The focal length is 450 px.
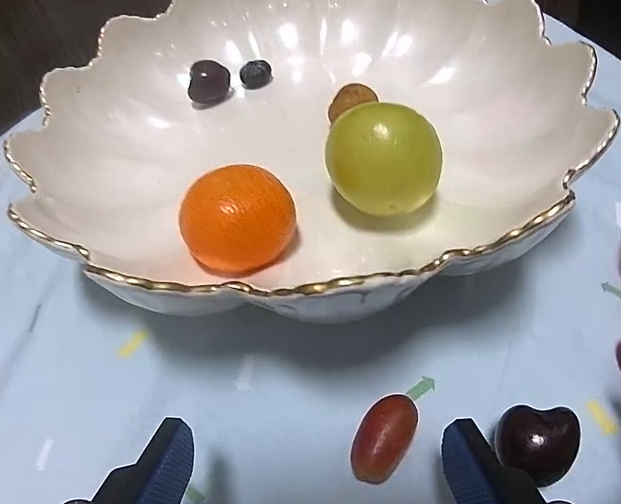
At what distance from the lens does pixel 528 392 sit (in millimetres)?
143

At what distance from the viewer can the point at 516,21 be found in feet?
0.702

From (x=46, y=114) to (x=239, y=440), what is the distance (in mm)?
196

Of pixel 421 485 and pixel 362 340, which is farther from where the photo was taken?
pixel 362 340

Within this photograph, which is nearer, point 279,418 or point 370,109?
point 279,418

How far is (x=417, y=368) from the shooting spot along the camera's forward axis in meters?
0.156

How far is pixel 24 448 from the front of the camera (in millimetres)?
148

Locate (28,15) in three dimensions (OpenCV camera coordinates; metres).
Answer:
(-0.312, -0.279, 0.374)

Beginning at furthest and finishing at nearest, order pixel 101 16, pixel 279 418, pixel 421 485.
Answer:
1. pixel 101 16
2. pixel 279 418
3. pixel 421 485

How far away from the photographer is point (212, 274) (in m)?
0.173

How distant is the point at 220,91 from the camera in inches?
10.49

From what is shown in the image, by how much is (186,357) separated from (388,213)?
0.328 ft

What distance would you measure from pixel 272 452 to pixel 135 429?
0.055m

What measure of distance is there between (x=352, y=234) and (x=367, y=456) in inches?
3.74

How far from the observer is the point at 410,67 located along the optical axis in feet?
0.882

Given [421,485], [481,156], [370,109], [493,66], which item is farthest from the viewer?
[493,66]

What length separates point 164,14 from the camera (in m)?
0.264

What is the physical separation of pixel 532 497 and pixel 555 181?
0.353 feet

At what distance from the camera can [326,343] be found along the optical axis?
0.167 metres

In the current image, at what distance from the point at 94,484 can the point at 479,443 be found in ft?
0.452

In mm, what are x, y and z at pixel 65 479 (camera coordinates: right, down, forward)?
(-98, 87, 139)

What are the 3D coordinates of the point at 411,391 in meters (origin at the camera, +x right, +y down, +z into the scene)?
(0.036, 0.050, 0.151)

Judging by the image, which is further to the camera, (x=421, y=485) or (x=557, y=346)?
(x=557, y=346)
